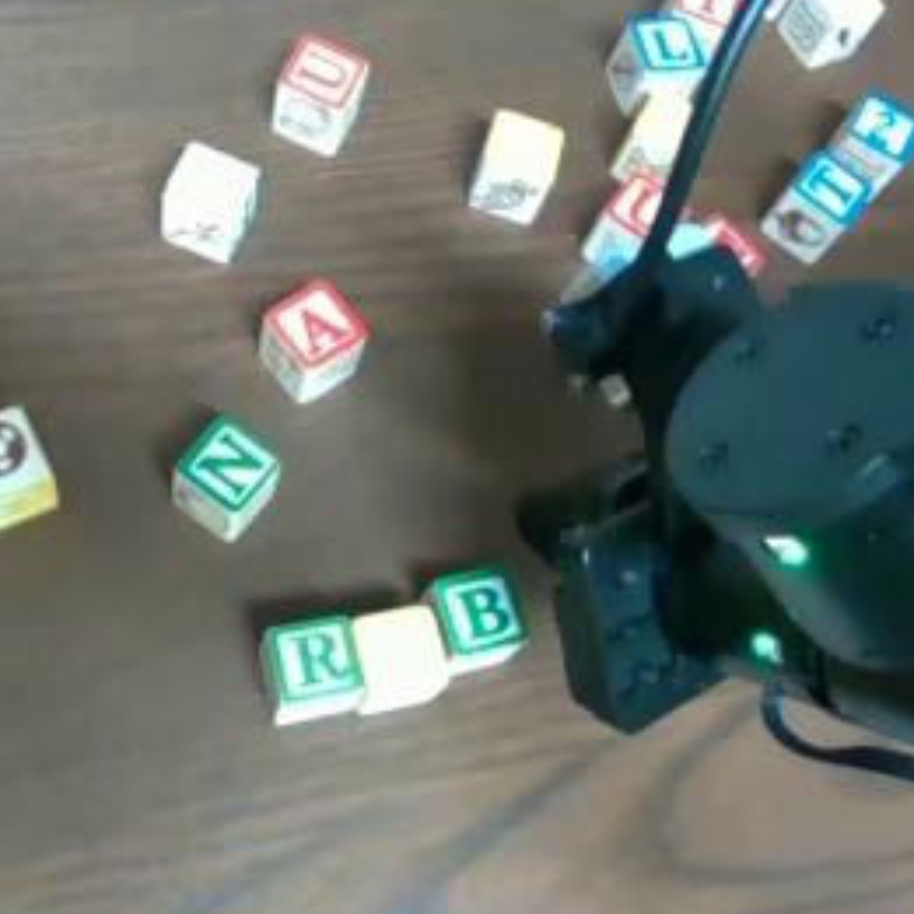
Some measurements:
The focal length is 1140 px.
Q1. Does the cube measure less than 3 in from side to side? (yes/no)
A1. Yes

